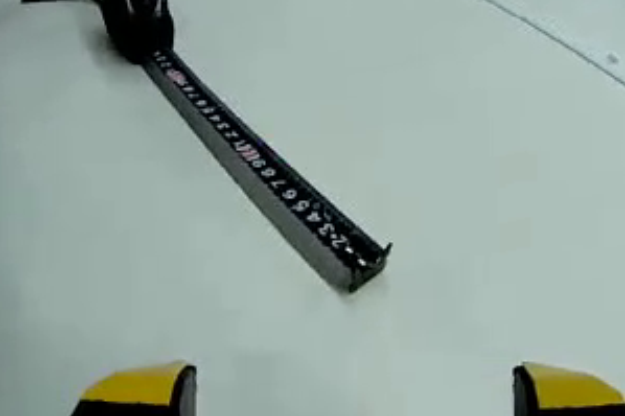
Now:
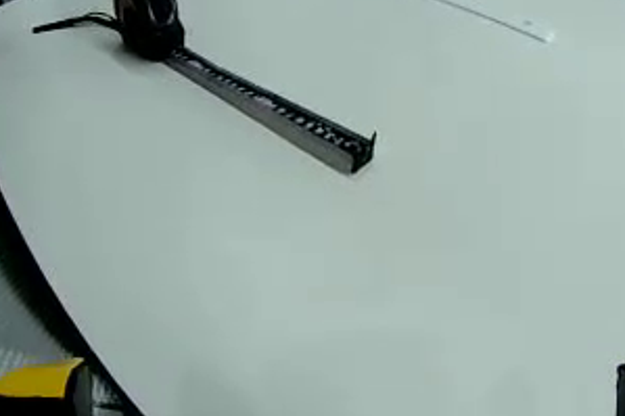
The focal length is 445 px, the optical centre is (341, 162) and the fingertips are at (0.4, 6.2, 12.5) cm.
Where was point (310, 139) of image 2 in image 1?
[298, 228]
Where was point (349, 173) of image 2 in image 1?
[344, 290]
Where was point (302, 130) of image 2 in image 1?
[289, 213]
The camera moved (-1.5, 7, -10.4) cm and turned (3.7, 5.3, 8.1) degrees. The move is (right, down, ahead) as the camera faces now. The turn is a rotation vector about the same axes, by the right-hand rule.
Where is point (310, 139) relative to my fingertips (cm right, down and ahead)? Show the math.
Same point in image 1: (298, 228)
Lens distortion: small
Without the rotation = (298, 228) rotated by (-3.7, -5.3, -8.1) degrees = (267, 267)
Shift in y = 267 − 139 = 128 px
Pixels from centre = 267 − 162 = 105 px
Depth = (focal length × move down − pixels from centre × move ahead) ÷ shift = (445 × 7 − 105 × (-10.4)) ÷ 128 = (3115 − (-1092)) ÷ 128 = 4207 ÷ 128 = 32.9 cm
Right of the camera = (x − centre x) × depth ÷ focal length = (310 − 341) × 32.9 ÷ 445 = -2.3 cm
Down from the camera = (y − centre y) × depth ÷ focal length = (139 − 162) × 32.9 ÷ 445 = -1.7 cm
Offset = (right, down, depth) − fingertips = (-2.3, -1.7, 32.9) − (0.4, 6.2, 12.5) = (-2.7, -7.9, 20.4) cm
Is that point where the fingertips would close? no
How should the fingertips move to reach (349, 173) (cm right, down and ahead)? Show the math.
Same point in image 1: (344, 290)
Lens distortion: small
Without the rotation = (344, 290) rotated by (-3.7, -5.3, -8.1) degrees = (323, 323)
Shift in y = 323 − 173 = 150 px
Pixels from centre = 323 − 162 = 161 px
Depth = (focal length × move down − pixels from centre × move ahead) ÷ shift = (445 × 7 − 161 × (-10.4)) ÷ 150 = (3115 − (-1674.4)) ÷ 150 = 4789.4 ÷ 150 = 31.9 cm
Right of the camera = (x − centre x) × depth ÷ focal length = (349 − 341) × 31.9 ÷ 445 = 0.6 cm
Down from the camera = (y − centre y) × depth ÷ focal length = (173 − 162) × 31.9 ÷ 445 = 0.8 cm
Offset = (right, down, depth) − fingertips = (0.6, 0.8, 31.9) − (0.4, 6.2, 12.5) = (0.2, -5.4, 19.4) cm
Is that point where the fingertips would close? no
